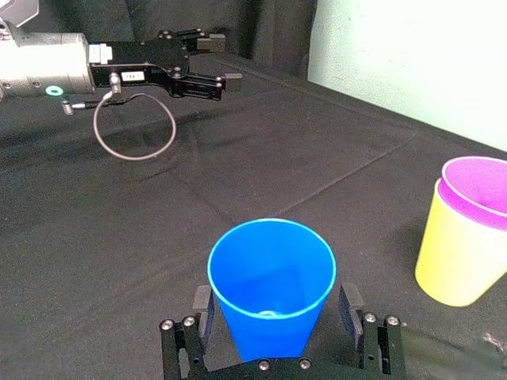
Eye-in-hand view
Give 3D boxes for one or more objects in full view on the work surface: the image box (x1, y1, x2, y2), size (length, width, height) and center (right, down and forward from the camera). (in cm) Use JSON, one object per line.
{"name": "blue plastic cup", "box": [208, 218, 337, 362], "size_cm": [6.2, 6.2, 8.4], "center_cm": [1.1, 6.9, 18.1]}

